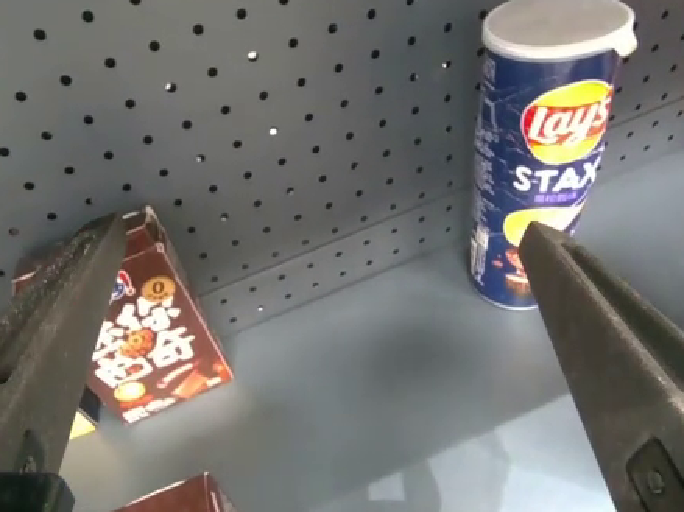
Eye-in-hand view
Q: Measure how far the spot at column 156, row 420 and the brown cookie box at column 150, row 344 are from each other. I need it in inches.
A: Around 3 inches
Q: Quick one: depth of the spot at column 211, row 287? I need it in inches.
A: Around 15 inches
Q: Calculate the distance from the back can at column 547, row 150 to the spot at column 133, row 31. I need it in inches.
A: Around 9 inches
